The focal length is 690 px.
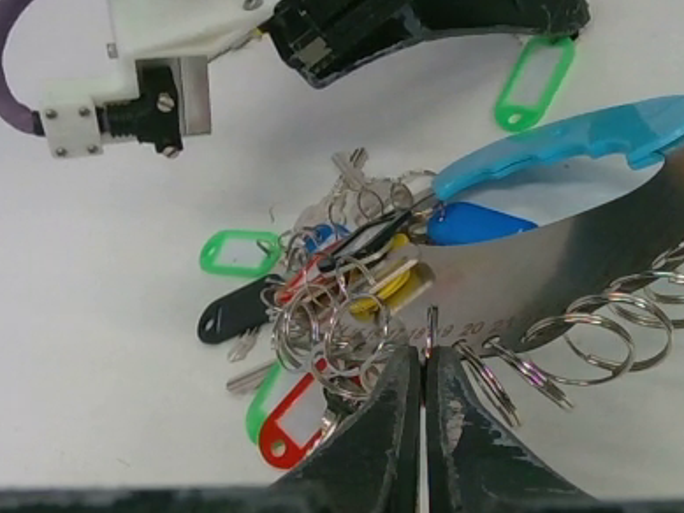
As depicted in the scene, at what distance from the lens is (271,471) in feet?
0.81

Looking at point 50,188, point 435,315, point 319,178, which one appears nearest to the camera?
point 435,315

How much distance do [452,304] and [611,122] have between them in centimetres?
7.7

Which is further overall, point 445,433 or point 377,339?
point 377,339

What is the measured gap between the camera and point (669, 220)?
0.14m

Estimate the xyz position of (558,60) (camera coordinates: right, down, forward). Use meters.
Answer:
(0.088, -0.080, 0.271)

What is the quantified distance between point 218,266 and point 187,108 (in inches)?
3.90

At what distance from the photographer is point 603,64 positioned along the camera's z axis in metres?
0.26

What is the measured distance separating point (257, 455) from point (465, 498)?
19.5 centimetres

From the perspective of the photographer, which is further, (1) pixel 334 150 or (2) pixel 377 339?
(1) pixel 334 150

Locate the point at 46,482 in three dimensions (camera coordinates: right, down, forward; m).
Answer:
(-0.125, 0.097, 0.308)

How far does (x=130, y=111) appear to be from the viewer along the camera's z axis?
22.8 centimetres

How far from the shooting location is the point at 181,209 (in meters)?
0.36

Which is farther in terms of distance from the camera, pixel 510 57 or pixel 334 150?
pixel 334 150

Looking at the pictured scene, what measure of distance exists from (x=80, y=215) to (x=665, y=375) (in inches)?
12.86

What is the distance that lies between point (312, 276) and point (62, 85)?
101 mm

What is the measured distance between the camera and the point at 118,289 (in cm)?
35.1

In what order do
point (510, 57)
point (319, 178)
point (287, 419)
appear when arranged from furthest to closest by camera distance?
point (319, 178), point (510, 57), point (287, 419)

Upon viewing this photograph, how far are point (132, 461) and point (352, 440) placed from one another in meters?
0.22

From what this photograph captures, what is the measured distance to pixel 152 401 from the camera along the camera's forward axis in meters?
0.30

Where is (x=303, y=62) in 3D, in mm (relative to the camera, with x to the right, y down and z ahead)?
(-11, -60, 218)

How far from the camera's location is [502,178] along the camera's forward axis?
0.26 meters

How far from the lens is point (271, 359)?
0.900 ft
